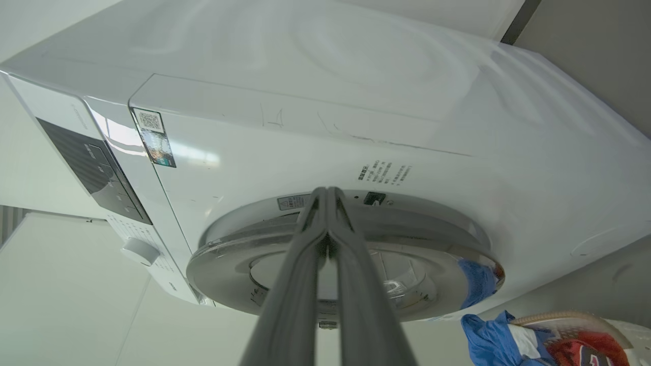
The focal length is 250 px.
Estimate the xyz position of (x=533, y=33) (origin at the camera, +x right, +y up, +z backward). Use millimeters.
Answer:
(571, 400, -645)

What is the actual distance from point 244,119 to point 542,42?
0.814m

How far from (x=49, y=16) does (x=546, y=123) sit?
1.202 m

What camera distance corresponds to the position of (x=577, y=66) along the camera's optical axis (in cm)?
52.6

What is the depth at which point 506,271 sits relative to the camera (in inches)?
17.47

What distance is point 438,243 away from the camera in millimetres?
255

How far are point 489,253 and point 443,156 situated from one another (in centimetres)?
14.3

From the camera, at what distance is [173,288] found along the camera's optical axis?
1.961 feet

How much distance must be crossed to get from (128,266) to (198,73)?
5.104 feet

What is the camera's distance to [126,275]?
1.309 metres

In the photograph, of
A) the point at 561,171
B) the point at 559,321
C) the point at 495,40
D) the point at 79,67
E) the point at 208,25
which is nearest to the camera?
the point at 79,67

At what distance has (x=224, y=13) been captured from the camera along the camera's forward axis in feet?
1.237

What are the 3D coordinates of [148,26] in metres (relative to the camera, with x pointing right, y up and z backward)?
(-0.213, 0.189, -0.297)

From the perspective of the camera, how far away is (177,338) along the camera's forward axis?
1147 mm

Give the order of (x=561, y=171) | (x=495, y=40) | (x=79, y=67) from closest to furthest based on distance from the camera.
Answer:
1. (x=79, y=67)
2. (x=561, y=171)
3. (x=495, y=40)

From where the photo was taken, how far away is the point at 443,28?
64.2 centimetres

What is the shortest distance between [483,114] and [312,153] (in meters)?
0.229

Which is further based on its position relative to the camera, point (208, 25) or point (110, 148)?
point (208, 25)

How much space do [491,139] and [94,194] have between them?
18.89 inches

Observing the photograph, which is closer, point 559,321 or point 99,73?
point 99,73

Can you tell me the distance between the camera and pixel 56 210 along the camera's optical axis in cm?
147.8

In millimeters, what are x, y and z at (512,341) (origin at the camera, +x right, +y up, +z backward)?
(341, -288, -430)
